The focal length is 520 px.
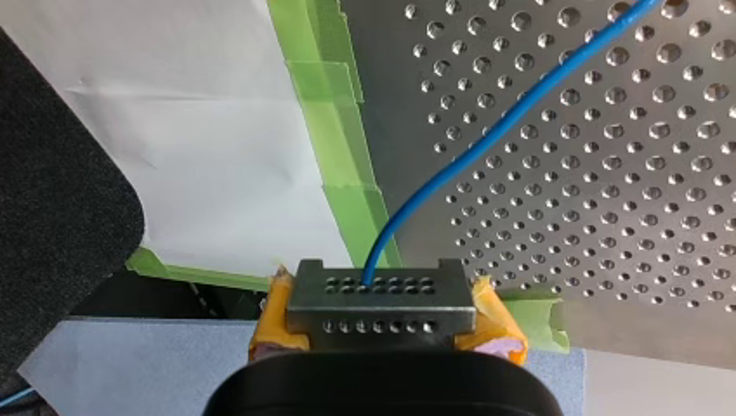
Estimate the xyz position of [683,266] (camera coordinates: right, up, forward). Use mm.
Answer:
(183, -25, 307)

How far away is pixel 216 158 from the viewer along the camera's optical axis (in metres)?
0.395

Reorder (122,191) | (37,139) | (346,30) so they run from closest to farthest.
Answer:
(346,30) < (37,139) < (122,191)

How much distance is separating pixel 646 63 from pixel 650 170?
0.202 ft

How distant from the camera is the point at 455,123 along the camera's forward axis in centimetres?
28.9

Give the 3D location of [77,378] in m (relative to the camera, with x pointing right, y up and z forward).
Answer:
(-0.331, -0.177, 0.593)

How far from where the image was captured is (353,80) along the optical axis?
0.291 meters

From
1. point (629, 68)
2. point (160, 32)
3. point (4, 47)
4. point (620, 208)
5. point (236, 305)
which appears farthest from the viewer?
point (236, 305)

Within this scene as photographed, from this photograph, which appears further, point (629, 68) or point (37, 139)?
point (37, 139)

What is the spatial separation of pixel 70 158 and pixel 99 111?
6.4 centimetres

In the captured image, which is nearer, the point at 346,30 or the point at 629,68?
the point at 629,68

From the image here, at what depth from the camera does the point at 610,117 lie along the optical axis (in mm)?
255

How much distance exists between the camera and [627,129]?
10.12 inches

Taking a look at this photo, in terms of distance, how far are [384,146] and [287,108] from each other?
2.60 inches

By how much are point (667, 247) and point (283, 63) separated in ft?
0.801

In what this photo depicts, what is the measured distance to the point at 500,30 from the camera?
0.797ft

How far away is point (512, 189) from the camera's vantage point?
308mm

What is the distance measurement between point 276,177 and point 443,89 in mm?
153

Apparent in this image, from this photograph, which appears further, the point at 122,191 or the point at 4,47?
the point at 122,191

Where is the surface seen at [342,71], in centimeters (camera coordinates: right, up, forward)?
(-1.5, 8.4, 29.0)

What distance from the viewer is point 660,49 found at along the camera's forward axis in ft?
0.739

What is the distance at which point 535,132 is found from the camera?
278 millimetres

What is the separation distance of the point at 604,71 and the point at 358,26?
12.0 cm
